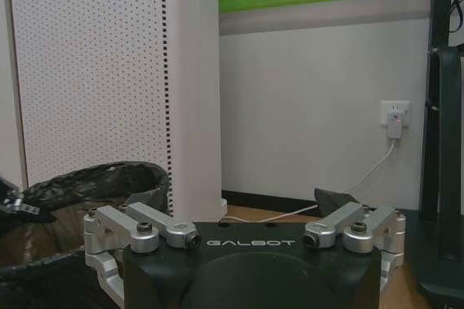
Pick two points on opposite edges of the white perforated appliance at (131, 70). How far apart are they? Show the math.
Real size ≈ 58.6 cm
Edges: (18, 73), (217, 69)
Size in the image = sqrt((217 - 18)^2 + (73 - 69)^2) = 199 px
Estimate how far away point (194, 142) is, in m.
0.846
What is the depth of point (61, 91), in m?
0.879
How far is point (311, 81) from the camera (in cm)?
112.6
